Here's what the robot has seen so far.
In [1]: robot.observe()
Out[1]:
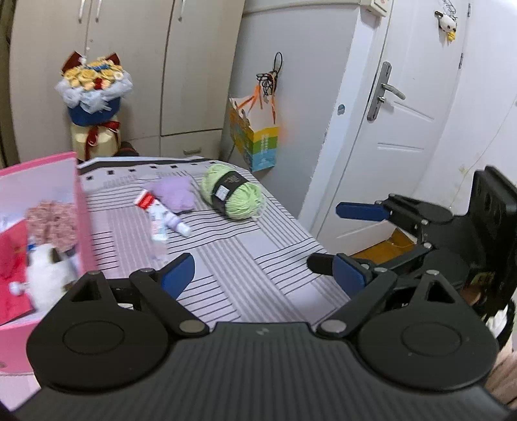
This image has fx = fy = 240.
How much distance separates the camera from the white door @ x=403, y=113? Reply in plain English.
From the lens, the white door @ x=403, y=113 is about 83.2 centimeters away.
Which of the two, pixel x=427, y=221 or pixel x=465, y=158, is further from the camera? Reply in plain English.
Between pixel x=427, y=221 and pixel x=465, y=158, the one lying at greater depth is pixel x=465, y=158.
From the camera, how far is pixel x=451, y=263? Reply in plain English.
In this image, the depth of pixel x=451, y=263 is roughly 13.8 centimeters.
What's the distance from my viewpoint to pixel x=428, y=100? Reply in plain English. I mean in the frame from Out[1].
Pixel x=428, y=100 sits 87.4 centimeters from the camera.
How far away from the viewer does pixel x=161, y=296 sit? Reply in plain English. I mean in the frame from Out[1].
The scene depth at pixel x=161, y=296 is 7.6 centimeters.
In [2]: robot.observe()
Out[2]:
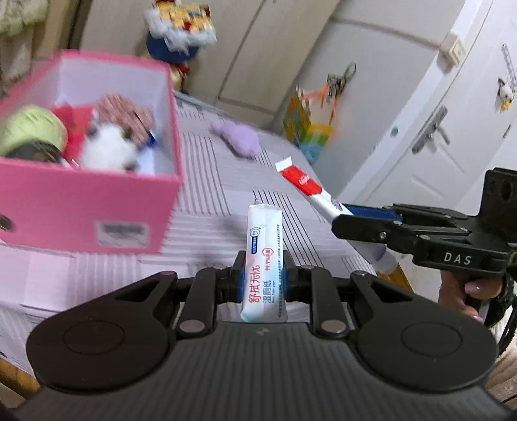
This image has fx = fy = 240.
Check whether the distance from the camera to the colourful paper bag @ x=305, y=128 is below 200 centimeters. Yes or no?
yes
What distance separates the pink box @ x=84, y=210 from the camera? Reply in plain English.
From where the picture was taken, the pink box @ x=84, y=210 is about 15.1 centimeters away.
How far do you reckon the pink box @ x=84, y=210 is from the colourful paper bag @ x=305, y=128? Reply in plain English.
The estimated distance from the colourful paper bag @ x=305, y=128 to the pink box @ x=84, y=210 is 81.2 centimeters.
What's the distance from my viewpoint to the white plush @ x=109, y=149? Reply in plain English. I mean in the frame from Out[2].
The camera sees the white plush @ x=109, y=149 at a depth of 21.4 centimeters.
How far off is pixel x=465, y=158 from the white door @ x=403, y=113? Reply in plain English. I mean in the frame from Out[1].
Taking depth into account, the white door @ x=403, y=113 and pixel x=465, y=158 are 64.3 centimeters apart.
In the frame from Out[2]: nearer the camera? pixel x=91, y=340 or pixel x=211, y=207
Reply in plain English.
In the depth comparison of pixel x=91, y=340 and pixel x=211, y=207, the closer one is pixel x=91, y=340.
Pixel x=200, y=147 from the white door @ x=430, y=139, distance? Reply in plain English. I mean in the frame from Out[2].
Pixel x=200, y=147 and the white door @ x=430, y=139 are 80.6 centimeters apart.
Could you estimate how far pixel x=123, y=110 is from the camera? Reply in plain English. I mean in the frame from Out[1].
From where the picture was taken, pixel x=123, y=110 is about 85.6 centimeters away.
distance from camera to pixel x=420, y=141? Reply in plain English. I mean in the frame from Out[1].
In camera coordinates, pixel x=420, y=141 has a depth of 103.0 centimeters.
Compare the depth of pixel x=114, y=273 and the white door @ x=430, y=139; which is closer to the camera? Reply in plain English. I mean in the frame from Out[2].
For pixel x=114, y=273 versus the white door @ x=430, y=139, closer to the camera is pixel x=114, y=273.
